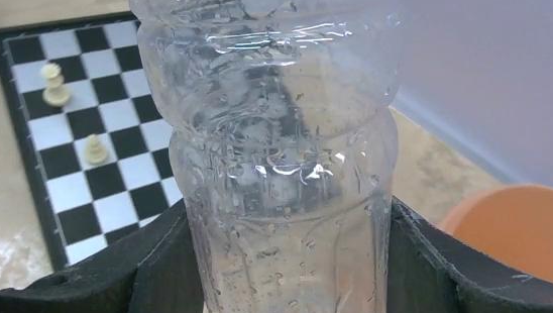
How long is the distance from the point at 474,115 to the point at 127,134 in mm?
469

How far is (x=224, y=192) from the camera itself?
119 mm

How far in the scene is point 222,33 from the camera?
0.391 feet

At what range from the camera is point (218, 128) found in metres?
0.119

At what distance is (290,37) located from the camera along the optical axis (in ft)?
0.393

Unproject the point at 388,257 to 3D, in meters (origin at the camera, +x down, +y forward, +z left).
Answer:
(0.032, 0.137, -0.035)

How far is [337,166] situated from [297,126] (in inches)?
0.61

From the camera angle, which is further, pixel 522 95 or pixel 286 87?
pixel 522 95

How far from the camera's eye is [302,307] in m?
0.130

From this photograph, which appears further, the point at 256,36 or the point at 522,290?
the point at 256,36

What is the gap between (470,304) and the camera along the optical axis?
0.254ft

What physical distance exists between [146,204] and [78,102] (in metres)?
0.140

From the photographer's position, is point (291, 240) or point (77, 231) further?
point (77, 231)

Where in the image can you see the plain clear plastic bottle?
(267, 50)

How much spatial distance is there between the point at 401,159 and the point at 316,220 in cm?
52.1

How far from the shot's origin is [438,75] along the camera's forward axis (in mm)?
595

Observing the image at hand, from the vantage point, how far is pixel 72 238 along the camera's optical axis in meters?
0.439

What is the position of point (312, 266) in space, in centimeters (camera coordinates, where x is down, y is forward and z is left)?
(3.1, 12.5, -1.0)
